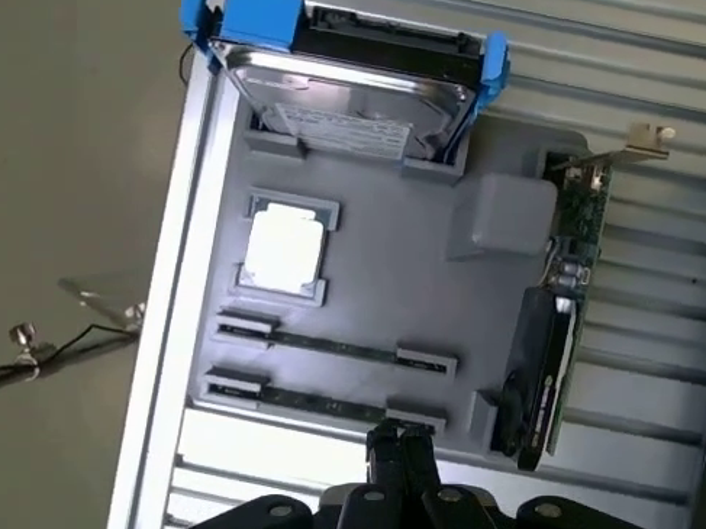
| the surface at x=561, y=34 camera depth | 36.1 cm |
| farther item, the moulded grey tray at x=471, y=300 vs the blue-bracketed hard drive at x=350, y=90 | the moulded grey tray |
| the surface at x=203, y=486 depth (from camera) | 36.1 cm |
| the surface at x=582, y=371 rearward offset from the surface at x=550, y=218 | 14.4 cm |
